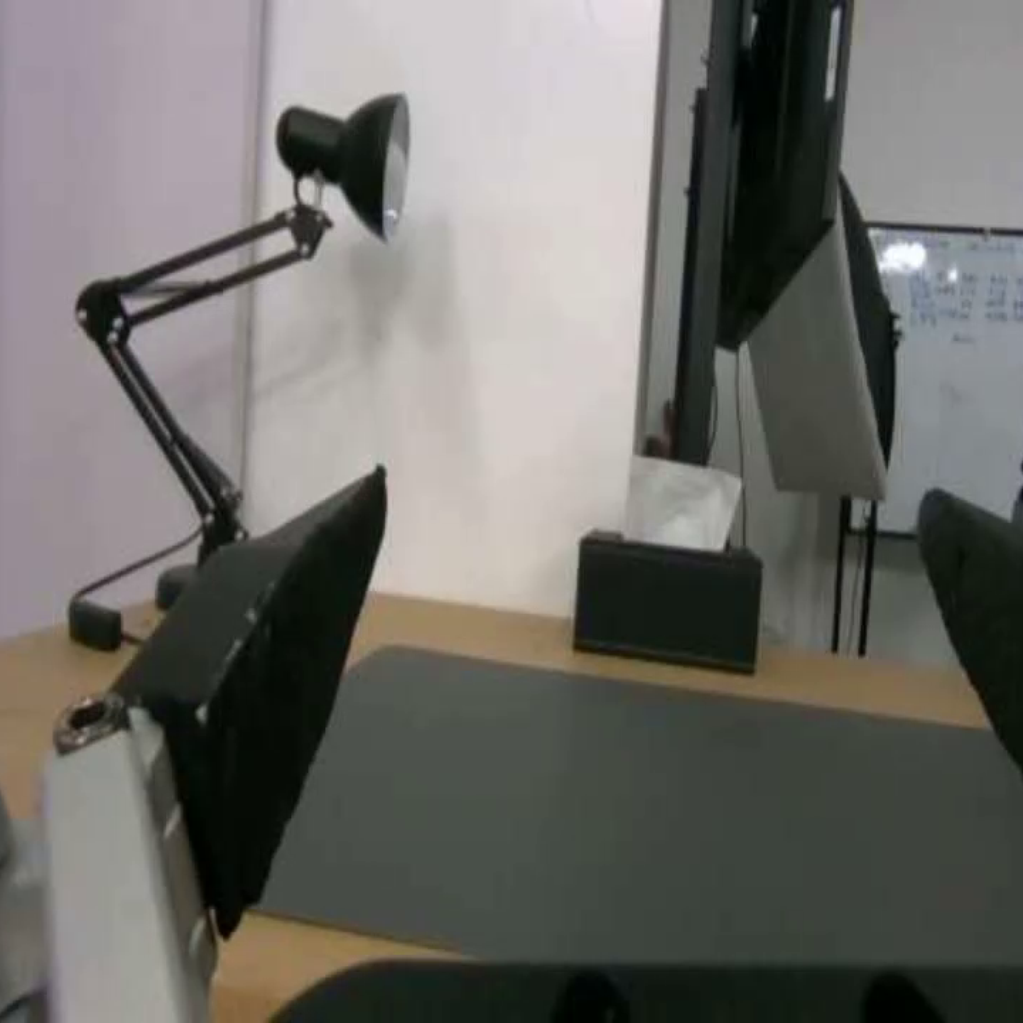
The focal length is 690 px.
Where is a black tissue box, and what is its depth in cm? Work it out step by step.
Location: (652, 601)
Edge pixels: (576, 589), (760, 613)
Apparent size = √((760 − 576)² + (613 − 589)²) = 186 px
True size ≈ 19.5 cm
Distance from the camera = focal length × true size ÷ apparent size = 690 × 19.5 ÷ 186 = 72.3 cm
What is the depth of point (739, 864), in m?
0.375
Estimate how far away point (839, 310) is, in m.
1.731
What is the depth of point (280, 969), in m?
0.272
